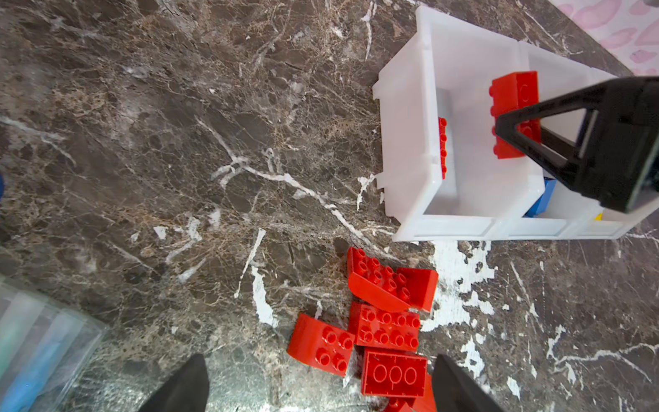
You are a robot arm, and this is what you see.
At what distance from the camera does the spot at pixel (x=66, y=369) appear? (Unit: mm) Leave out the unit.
169
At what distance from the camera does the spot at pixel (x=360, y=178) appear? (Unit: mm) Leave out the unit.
283
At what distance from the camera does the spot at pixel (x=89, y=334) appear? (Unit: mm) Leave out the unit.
175
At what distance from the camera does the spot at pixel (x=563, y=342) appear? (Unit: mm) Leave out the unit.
372
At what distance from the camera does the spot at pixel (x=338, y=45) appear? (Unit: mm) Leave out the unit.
294
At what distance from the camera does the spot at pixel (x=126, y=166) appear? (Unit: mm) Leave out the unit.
202
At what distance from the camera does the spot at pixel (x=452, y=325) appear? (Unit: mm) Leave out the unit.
303
